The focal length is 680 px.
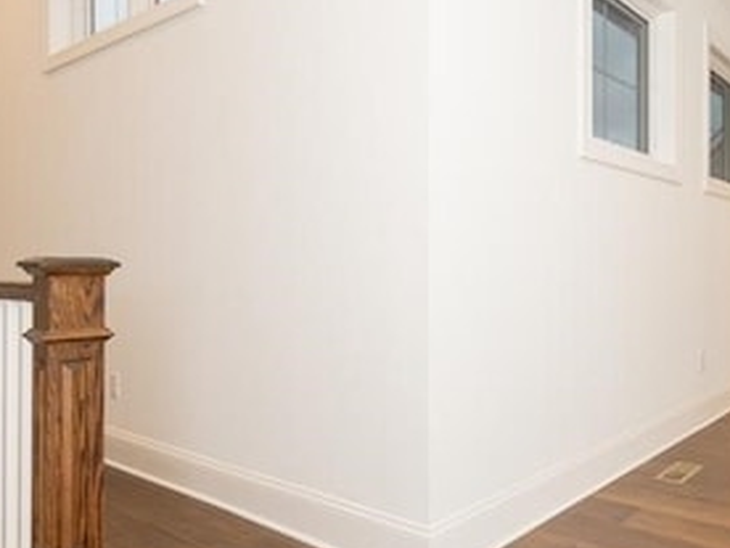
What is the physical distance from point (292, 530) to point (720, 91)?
4.13 m

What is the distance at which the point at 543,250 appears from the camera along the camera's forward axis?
250 cm

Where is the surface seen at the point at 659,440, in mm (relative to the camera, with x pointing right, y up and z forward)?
(1534, -863, 3286)

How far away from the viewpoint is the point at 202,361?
299 centimetres

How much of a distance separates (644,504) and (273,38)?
2321mm

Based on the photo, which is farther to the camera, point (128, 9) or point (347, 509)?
point (128, 9)

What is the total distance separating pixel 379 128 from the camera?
2.20m

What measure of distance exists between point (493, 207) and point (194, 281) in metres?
1.35

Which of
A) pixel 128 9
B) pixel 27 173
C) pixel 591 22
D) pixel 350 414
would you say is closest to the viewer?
pixel 350 414

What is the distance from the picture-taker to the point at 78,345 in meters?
1.87

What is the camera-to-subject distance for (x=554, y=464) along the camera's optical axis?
2601 mm

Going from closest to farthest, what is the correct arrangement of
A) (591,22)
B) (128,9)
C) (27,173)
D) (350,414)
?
(350,414)
(591,22)
(128,9)
(27,173)

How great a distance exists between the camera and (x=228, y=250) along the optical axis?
2822 mm

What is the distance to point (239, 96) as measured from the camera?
273 cm

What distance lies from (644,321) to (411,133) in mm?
1747

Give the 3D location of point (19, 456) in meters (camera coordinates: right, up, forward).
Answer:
(-0.86, -0.47, 2.05)

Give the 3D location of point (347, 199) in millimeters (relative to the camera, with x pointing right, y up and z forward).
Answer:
(-30, 254, 2324)

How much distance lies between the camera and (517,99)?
2371mm

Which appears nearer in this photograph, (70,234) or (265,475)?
(265,475)

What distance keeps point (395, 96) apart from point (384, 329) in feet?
2.44

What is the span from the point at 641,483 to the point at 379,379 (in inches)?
57.0

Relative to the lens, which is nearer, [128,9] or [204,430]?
[204,430]

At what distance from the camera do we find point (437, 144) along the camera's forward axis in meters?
2.06
